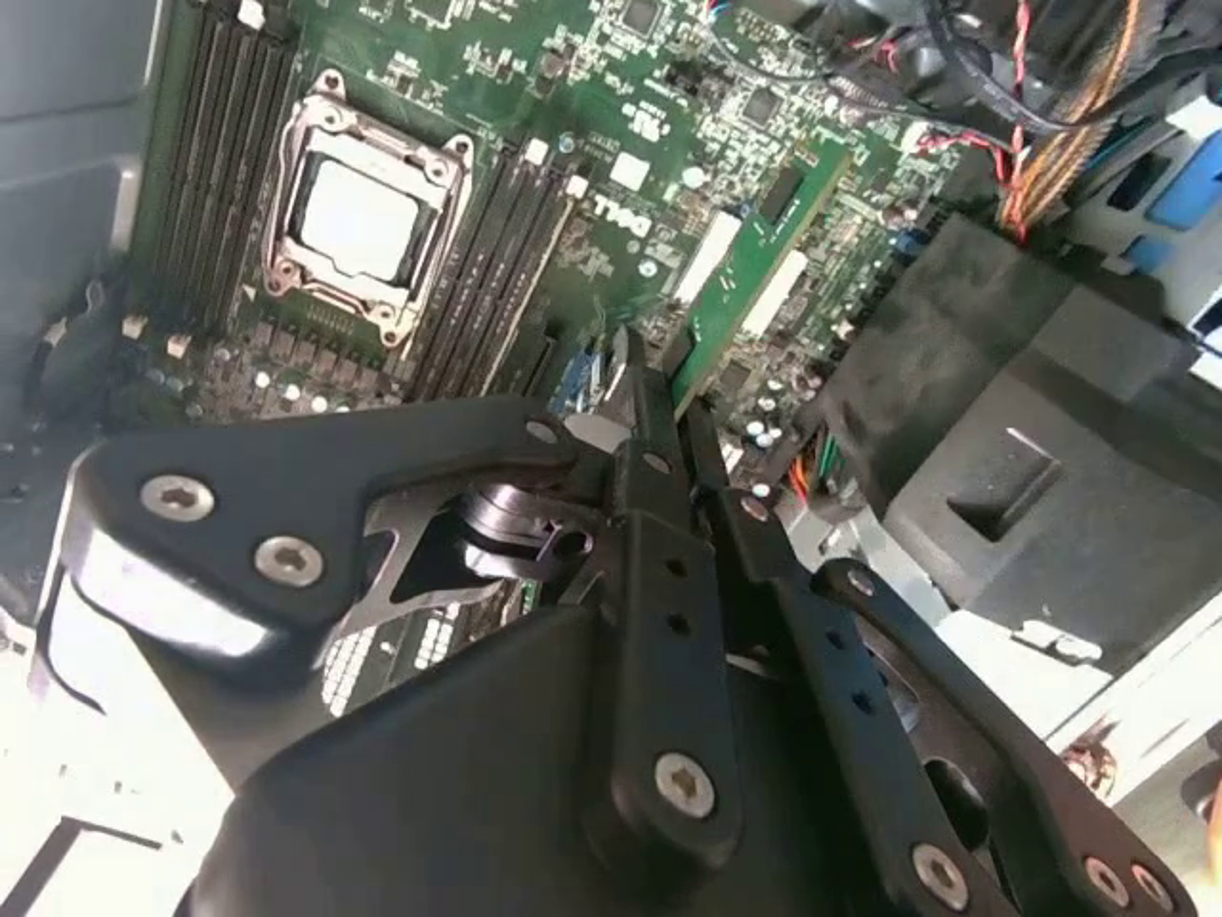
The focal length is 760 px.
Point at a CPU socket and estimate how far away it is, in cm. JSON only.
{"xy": [371, 201], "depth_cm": 31.9}
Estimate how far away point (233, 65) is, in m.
0.298
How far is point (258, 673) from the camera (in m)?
0.071
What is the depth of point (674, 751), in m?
0.068
